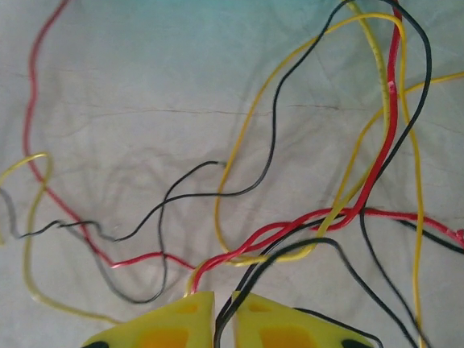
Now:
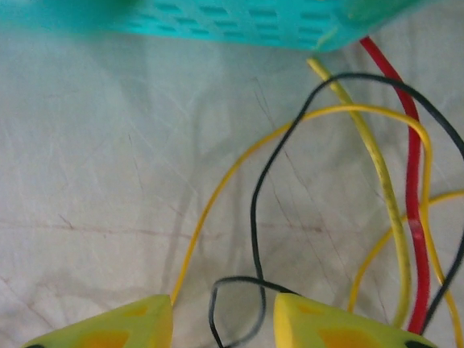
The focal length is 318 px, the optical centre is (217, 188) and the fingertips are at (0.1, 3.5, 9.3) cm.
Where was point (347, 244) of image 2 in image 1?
[355, 117]
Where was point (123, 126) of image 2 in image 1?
[213, 44]
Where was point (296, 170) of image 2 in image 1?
[323, 68]
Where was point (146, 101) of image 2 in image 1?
[229, 27]
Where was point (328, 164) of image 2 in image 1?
[346, 64]
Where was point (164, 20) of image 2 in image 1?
out of view
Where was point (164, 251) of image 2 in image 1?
[231, 124]
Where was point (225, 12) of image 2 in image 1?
out of view
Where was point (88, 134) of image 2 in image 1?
[190, 51]
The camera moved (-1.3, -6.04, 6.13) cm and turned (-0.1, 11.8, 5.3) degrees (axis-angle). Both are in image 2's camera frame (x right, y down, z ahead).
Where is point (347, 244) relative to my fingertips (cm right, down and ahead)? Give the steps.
In image 1: (355, 117)
Lens distortion: small
With the camera's turn undone = (355, 117) rotated by (0.1, -11.8, -5.3) degrees = (276, 112)
Parallax in y = 112 - 244 = -132 px
Pixels from centre = 112 - 188 = -76 px
Depth = (focal length * move down - pixels from centre * move ahead) / parallax = (318 * (-6.04) - (-76) * 6.13) / (-132) = (-1920.72 - (-465.88)) / (-132) = -1454.84 / (-132) = 11.0 cm
Right of the camera = (x - centre x) * depth / focal length = (347 - 217) * 11.0 / 318 = 4.5 cm
Down from the camera = (y - centre y) * depth / focal length = (244 - 188) * 11.0 / 318 = 1.9 cm
From the fingertips = (right, down, depth) - fingertips = (4.5, 1.9, 11.0) - (0.1, 3.5, 9.3) = (4.4, -1.6, 1.7) cm
Would the fingertips close on that exact spot? no
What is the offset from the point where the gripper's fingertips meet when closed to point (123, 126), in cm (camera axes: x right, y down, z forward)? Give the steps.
In image 1: (213, 44)
Lens distortion: small
With the camera's turn undone = (213, 44) rotated by (0.1, -11.8, -5.3) degrees = (133, 43)
Parallax in y = 43 - 126 = -83 px
Pixels from centre = 43 - 188 = -145 px
Depth = (focal length * move down - pixels from centre * move ahead) / parallax = (318 * (-6.04) - (-145) * 6.13) / (-83) = (-1920.72 - (-888.85)) / (-83) = -1031.87 / (-83) = 12.4 cm
Right of the camera = (x - centre x) * depth / focal length = (123 - 217) * 12.4 / 318 = -3.7 cm
Down from the camera = (y - centre y) * depth / focal length = (126 - 188) * 12.4 / 318 = -2.4 cm
From the fingertips = (right, down, depth) - fingertips = (-3.7, -2.4, 12.4) - (0.1, 3.5, 9.3) = (-3.8, -5.9, 3.1) cm
Would the fingertips close on that exact spot? no
